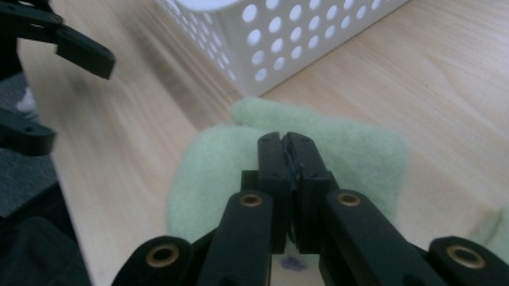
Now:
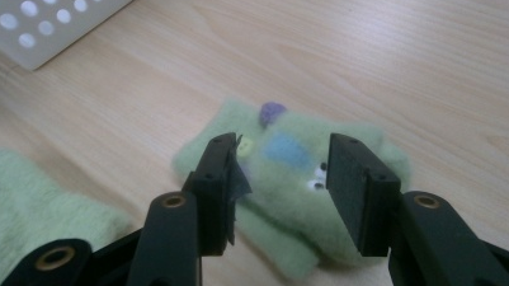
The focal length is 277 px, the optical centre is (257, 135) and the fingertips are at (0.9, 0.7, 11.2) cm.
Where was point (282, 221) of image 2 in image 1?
out of view
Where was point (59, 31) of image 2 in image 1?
[286, 66]
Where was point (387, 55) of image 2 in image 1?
out of view
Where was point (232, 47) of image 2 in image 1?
[487, 121]
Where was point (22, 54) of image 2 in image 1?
[251, 86]
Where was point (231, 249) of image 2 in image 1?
out of view
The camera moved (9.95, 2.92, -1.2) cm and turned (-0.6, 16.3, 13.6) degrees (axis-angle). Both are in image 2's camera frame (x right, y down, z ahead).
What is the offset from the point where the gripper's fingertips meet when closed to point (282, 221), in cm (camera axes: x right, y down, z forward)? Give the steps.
In image 1: out of view, so can't triangulate
Estimated depth ≈ 12.5 cm
Right of the camera = (x - centre x) · depth / focal length = (282 - 257) · 12.5 / 277 = 1.1 cm
Down from the camera = (y - centre y) · depth / focal length = (221 - 135) · 12.5 / 277 = 3.9 cm
From the fingertips = (right, down, depth) - fingertips = (1.1, 3.9, 12.5) - (0.9, 0.7, 11.2) = (0.2, 3.2, 1.3) cm
Between the fingers? no
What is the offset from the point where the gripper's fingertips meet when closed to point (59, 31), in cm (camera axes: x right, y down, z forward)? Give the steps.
In image 1: (286, 66)
Lens distortion: small
Without the rotation = (286, 66) rotated by (0.6, -16.3, -13.6) degrees = (189, 66)
Disparity in x = 189 - 59 = 130 px
Pixels from centre = 189 - 257 = -68 px
Depth = (focal length · move right - pixels from centre · move ahead) / disparity = (277 · 9.95 - (-68) · (-1.2)) / 130 = (2756.15 - 81.6) / 130 = 2674.55 / 130 = 20.6 cm
Right of the camera ≈ -14.9 cm
Down from the camera ≈ -7.9 cm
From the fingertips = (right, down, depth) - fingertips = (-14.9, -7.9, 20.6) - (0.9, 0.7, 11.2) = (-15.8, -8.6, 9.4) cm
Between the fingers? no
